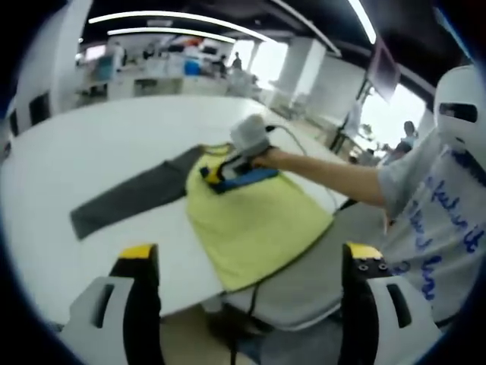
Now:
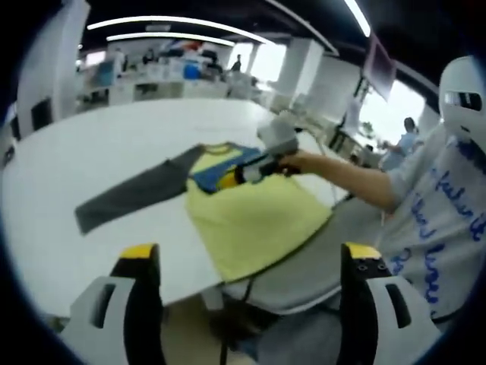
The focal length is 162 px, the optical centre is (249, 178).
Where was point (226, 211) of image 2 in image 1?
[227, 216]
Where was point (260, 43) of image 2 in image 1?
[261, 41]
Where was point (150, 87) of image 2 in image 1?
[149, 82]
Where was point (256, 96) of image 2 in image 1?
[256, 95]
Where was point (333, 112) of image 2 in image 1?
[335, 113]
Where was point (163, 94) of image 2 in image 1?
[163, 90]
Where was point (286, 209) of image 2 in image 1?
[288, 214]
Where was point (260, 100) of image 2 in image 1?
[260, 99]
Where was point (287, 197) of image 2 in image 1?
[288, 202]
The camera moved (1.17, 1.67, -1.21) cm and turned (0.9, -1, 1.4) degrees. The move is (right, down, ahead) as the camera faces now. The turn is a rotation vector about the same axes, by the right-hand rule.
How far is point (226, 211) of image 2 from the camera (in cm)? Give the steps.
Same point in image 1: (227, 216)
Lens distortion: small
Without the rotation = (227, 216) rotated by (-0.9, 1, -1.4) degrees = (231, 219)
Shift in y = 219 - 211 = 8 px, too small to triangulate
Depth by eye ≈ 36.7 cm
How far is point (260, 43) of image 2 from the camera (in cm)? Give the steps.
Same point in image 1: (261, 41)
Lens distortion: too large to triangulate
Depth by eye ≈ 459.2 cm
